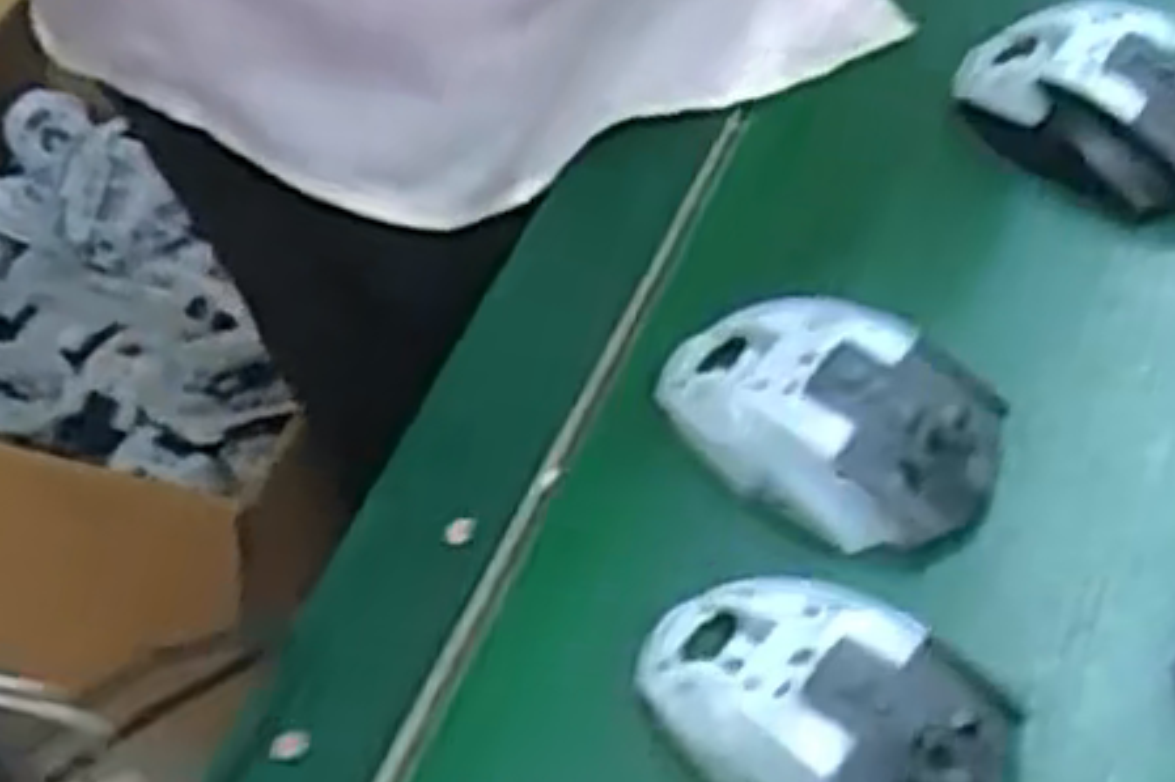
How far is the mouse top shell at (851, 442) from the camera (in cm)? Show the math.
Edge pixels: (681, 341), (985, 517)
Actual span ≈ 11.3 cm
Apparent span = √((985 − 681)² + (517 − 341)²) = 351 px
Focal length ≈ 1750 px
Distance from the camera = focal length × actual span ÷ apparent span = 1750 × 11.3 ÷ 351 = 56.3 cm
